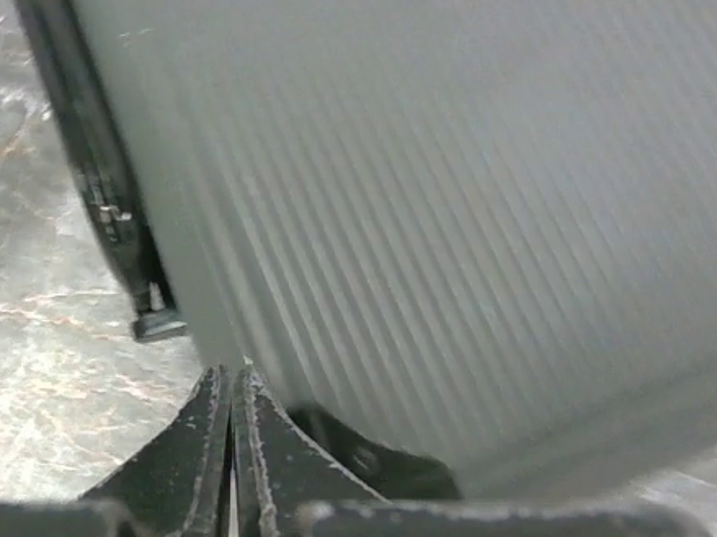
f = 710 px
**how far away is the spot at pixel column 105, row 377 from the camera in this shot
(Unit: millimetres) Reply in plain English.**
Roughly 261 mm.

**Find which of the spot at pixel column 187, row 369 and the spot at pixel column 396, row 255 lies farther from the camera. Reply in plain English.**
the spot at pixel column 187, row 369

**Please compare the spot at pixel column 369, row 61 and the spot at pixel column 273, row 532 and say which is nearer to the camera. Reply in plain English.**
The spot at pixel column 273, row 532 is closer.

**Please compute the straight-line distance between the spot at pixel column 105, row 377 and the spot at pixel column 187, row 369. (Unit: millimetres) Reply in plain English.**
About 32 mm.

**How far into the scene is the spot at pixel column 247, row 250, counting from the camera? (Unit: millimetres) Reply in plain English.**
It's roughly 183 mm from the lens.

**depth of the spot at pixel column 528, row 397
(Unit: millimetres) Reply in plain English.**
183 mm, roughly.

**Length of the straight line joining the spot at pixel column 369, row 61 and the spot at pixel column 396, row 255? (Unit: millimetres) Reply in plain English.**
57 mm or so.

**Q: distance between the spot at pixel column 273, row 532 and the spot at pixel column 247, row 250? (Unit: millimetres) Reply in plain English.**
roughly 123 mm

